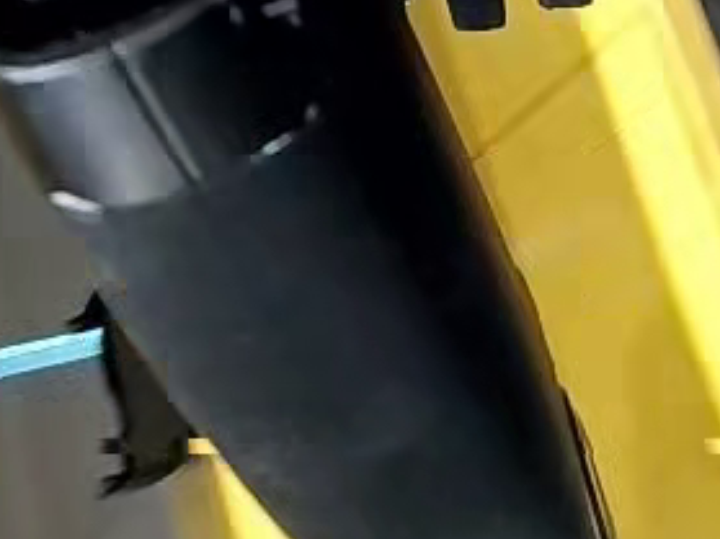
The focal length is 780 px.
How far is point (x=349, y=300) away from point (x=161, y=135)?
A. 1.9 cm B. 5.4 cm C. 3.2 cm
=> A
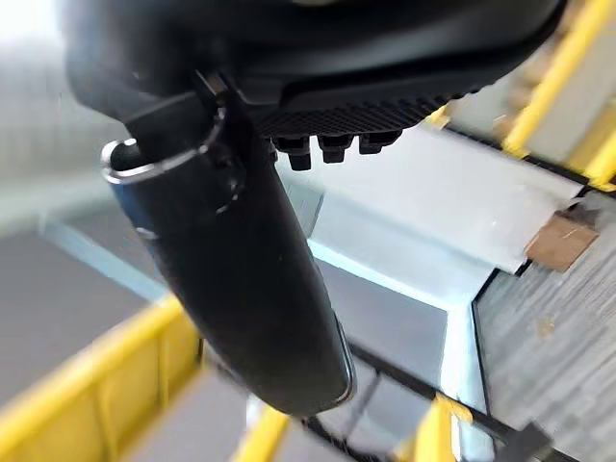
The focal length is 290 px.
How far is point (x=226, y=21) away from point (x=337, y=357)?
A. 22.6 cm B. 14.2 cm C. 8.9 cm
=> C
